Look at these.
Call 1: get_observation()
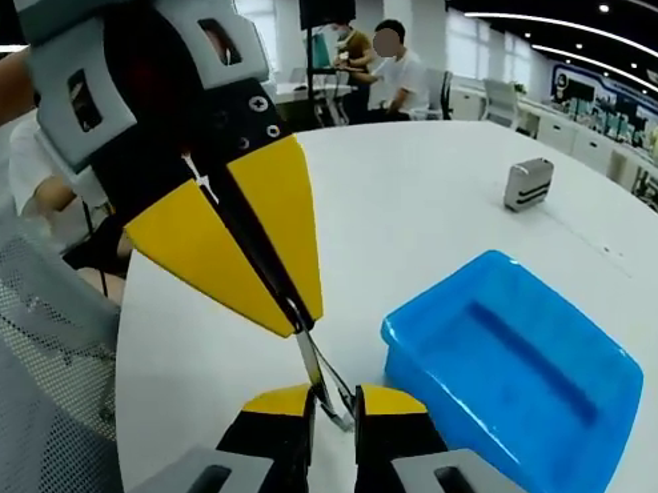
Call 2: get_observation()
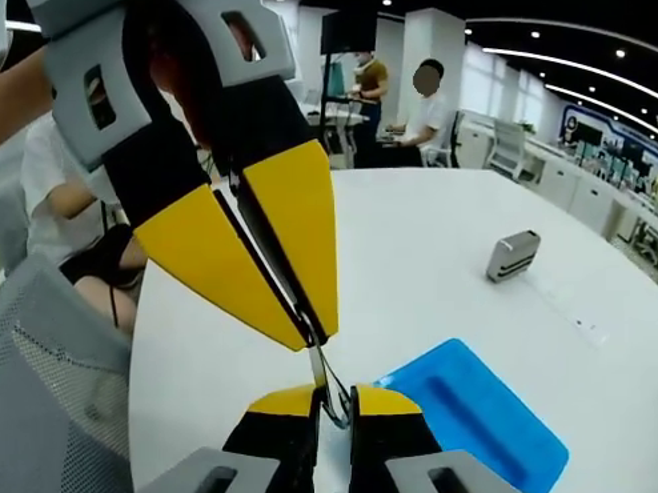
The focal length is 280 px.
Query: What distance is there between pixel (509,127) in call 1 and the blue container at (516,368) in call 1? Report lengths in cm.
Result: 265.1 centimeters.
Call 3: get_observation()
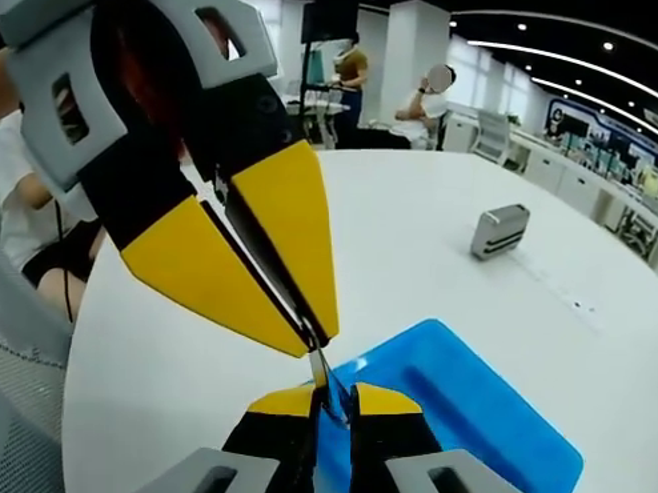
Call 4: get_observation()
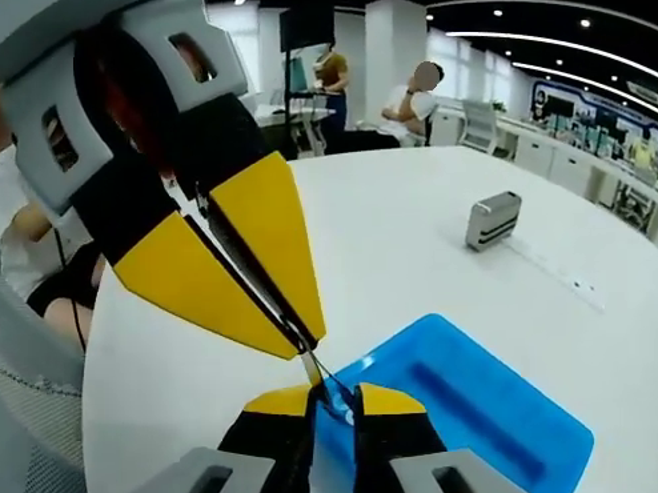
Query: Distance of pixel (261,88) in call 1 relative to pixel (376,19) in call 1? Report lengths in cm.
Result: 473.4 centimeters.
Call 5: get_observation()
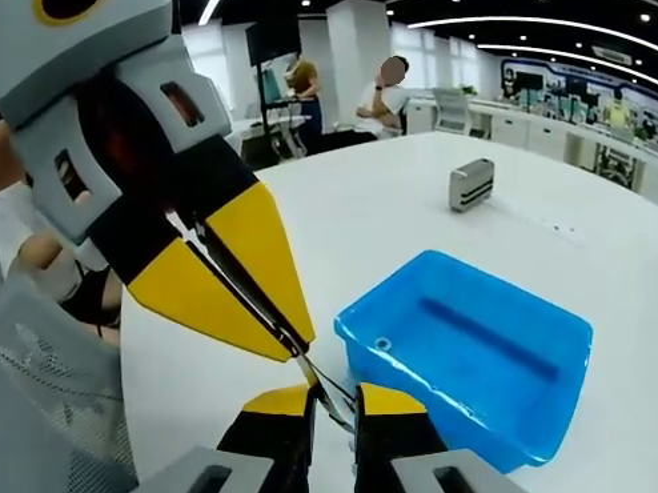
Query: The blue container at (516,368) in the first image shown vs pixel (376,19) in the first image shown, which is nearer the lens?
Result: The blue container at (516,368) in the first image shown.
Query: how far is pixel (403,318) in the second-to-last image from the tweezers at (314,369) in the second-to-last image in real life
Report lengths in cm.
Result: 19.4 centimeters.
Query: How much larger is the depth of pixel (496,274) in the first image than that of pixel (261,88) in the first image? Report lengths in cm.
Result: 12.0 centimeters.
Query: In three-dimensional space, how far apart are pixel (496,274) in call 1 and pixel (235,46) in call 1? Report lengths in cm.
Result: 21.7 centimeters.
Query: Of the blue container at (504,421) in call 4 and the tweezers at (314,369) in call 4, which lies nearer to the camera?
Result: The tweezers.
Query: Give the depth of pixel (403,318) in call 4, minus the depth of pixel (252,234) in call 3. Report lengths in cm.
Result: 20.0 centimeters.
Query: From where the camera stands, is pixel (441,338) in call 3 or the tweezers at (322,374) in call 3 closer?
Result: The tweezers at (322,374) in call 3.
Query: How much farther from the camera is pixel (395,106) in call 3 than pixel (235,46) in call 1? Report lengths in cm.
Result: 322.2 centimeters.
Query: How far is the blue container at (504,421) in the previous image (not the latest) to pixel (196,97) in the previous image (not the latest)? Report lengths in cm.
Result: 25.0 centimeters.
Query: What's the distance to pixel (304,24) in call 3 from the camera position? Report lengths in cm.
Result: 149.7 centimeters.
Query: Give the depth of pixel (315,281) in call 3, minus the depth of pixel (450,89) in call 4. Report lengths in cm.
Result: -402.4 centimeters.
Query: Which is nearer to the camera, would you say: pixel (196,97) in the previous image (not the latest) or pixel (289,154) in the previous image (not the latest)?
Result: Pixel (196,97) in the previous image (not the latest).
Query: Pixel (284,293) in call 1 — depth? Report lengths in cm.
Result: 7.5 centimeters.
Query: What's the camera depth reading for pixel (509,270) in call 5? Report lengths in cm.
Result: 28.0 centimeters.
